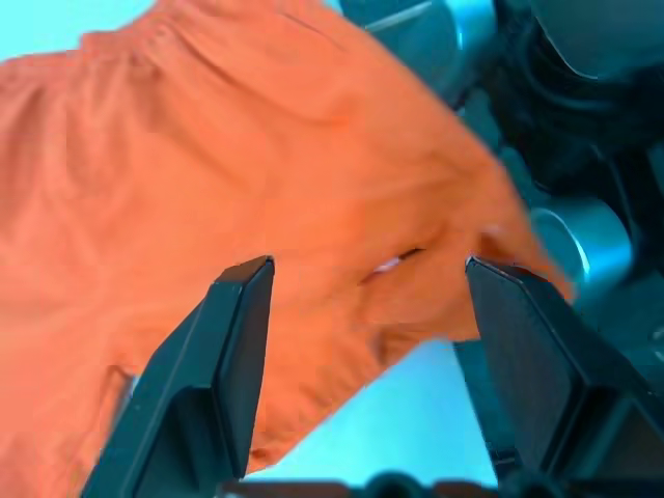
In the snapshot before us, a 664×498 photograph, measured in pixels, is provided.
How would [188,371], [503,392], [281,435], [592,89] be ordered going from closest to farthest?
[188,371] → [503,392] → [281,435] → [592,89]

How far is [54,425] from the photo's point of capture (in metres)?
0.245

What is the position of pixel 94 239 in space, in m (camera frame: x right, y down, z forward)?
(-0.142, -0.008, 0.246)

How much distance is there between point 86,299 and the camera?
247mm

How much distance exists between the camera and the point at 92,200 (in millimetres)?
247

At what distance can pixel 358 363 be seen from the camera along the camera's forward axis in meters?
0.193

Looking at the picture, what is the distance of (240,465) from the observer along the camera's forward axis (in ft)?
0.237

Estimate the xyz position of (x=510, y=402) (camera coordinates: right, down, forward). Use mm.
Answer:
(36, 30, 81)

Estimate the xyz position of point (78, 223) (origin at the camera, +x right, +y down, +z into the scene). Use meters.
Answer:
(-0.153, -0.017, 0.249)

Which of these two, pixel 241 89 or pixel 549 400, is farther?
pixel 241 89

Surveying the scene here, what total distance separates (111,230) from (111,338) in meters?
0.064

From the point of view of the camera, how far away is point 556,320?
0.070 metres

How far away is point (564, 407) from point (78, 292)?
0.870ft

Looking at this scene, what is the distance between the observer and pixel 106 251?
0.803 feet

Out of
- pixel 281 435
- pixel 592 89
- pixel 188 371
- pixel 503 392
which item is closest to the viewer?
pixel 188 371

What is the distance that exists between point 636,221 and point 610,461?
310mm

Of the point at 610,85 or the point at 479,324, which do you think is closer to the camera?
the point at 479,324

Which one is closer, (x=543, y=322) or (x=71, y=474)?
(x=543, y=322)

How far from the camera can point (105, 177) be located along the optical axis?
0.245m

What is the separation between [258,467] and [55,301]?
0.534 feet

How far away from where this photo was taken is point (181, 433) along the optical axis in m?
0.062

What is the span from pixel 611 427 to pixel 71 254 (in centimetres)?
27.7

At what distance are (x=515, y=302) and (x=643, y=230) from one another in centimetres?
29.9
